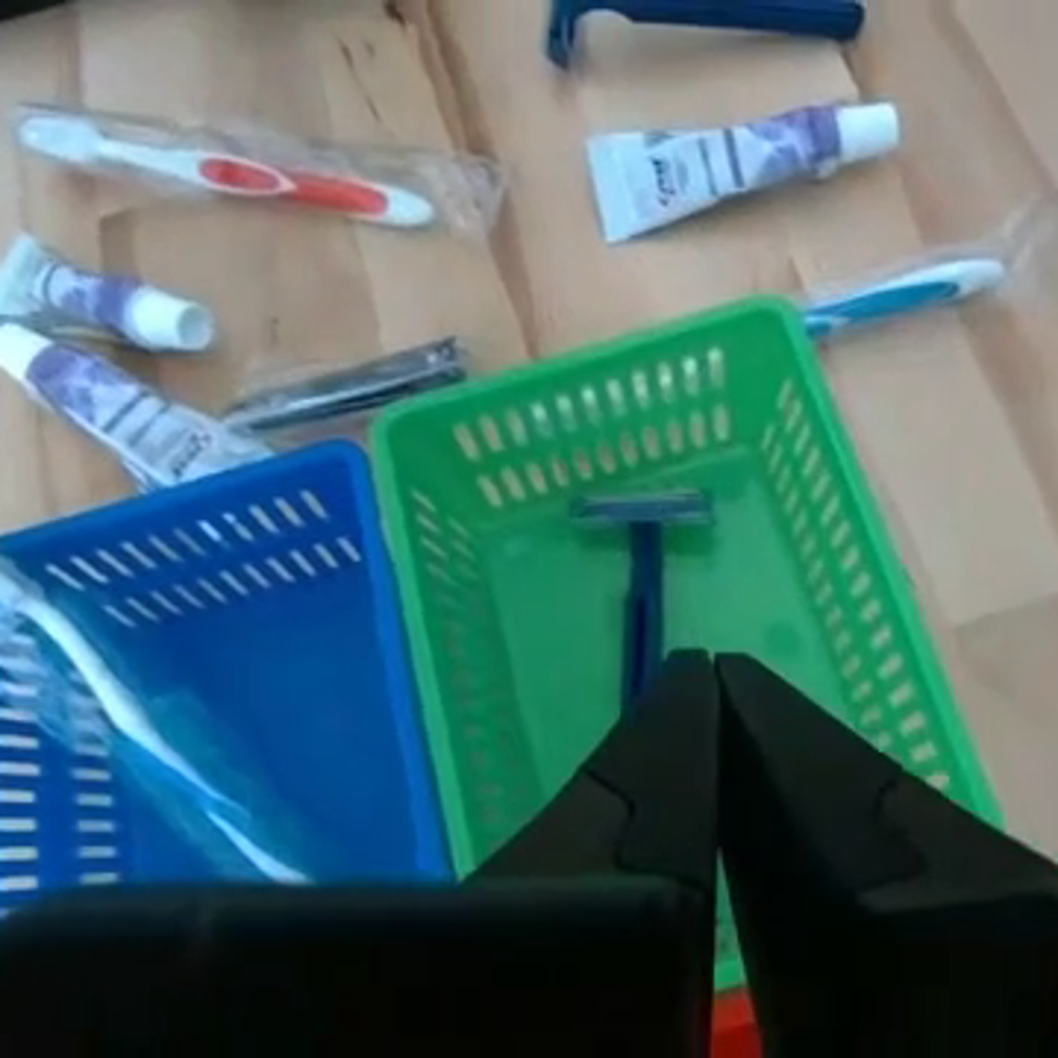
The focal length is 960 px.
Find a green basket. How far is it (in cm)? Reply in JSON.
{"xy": [683, 407], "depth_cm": 26.6}
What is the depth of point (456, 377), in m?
0.303
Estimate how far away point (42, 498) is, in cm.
31.0
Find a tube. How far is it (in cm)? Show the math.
Position in the image: (668, 174)
Endpoints: (594, 192), (897, 131)
Apparent size = √((897 - 594)² + (192 - 131)²) = 309 px
True size ≈ 10.1 cm
Depth = focal length · true size / apparent size = 960 · 10.1 / 309 = 31.4 cm
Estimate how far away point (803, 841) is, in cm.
6.9
